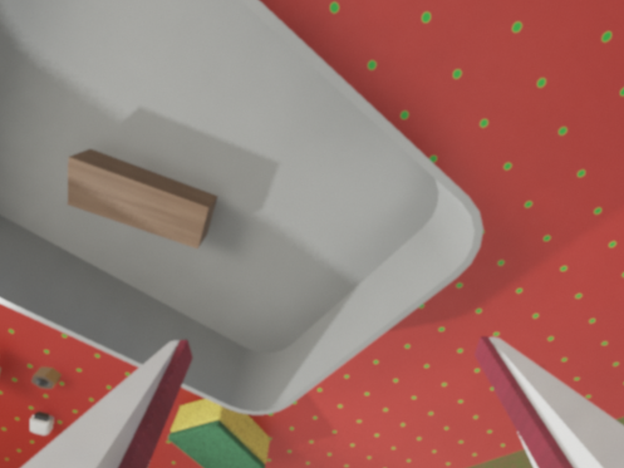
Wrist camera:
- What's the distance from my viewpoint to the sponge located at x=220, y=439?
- 29.8 cm
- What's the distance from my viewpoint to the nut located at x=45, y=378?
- 29.8 cm
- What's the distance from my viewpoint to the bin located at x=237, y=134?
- 19.0 cm
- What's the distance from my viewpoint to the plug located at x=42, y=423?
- 33.8 cm
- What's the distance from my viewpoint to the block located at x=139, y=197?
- 19.1 cm
